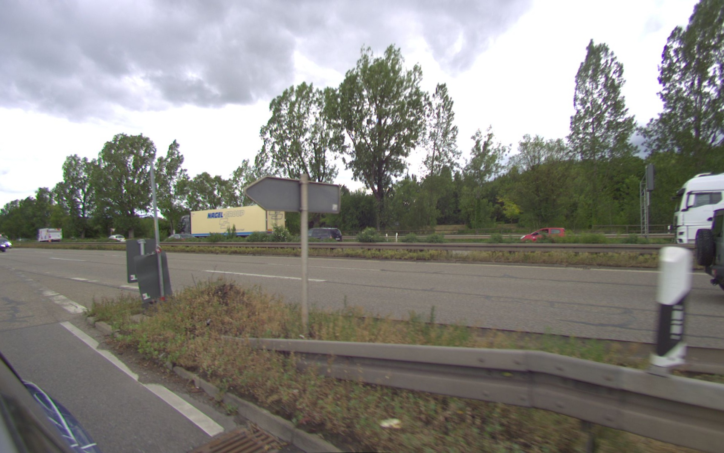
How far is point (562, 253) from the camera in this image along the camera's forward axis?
13654 mm

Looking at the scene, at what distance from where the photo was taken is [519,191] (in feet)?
131

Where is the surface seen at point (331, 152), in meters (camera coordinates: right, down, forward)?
(-3.73, -10.42, 55.57)

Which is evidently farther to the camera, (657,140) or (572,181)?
(572,181)

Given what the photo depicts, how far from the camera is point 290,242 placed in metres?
22.5

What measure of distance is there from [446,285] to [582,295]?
304cm

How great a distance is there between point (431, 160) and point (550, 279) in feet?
113

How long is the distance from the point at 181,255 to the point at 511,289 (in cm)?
2559

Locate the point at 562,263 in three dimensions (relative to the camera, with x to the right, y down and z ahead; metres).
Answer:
(7.40, 1.34, 13.54)

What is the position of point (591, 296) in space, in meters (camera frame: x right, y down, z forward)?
(4.80, 1.41, 7.68)

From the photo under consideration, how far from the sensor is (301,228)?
4229 mm

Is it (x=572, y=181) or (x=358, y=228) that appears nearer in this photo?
(x=572, y=181)

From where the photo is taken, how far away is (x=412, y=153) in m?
45.1

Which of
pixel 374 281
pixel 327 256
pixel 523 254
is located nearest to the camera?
pixel 374 281

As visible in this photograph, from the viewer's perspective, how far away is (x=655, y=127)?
1320 inches

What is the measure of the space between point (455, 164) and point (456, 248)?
1172 inches

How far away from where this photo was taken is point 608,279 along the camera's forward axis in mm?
10389

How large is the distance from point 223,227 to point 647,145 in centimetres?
4137

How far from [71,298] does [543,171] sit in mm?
38273

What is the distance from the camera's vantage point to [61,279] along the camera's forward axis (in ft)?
43.3

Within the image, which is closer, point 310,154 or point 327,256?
point 327,256

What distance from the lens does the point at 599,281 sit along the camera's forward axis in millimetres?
9987

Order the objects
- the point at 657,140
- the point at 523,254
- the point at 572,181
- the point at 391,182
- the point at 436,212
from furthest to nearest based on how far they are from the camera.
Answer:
the point at 391,182 → the point at 436,212 → the point at 572,181 → the point at 657,140 → the point at 523,254
